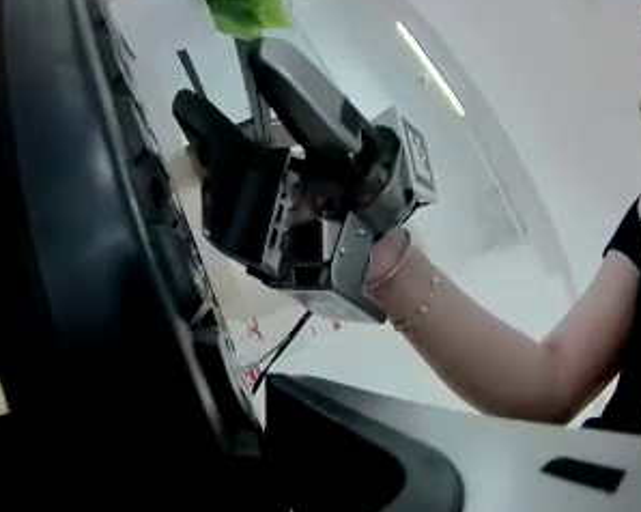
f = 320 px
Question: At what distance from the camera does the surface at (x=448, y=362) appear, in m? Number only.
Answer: 0.263

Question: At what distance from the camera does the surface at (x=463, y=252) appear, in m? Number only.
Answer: 3.474

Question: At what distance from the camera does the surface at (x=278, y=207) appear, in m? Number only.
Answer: 0.206

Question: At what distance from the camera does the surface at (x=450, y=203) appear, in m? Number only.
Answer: 3.414

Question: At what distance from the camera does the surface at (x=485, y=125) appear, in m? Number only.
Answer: 1.814

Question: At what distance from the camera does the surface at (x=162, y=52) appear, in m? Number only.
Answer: 0.294

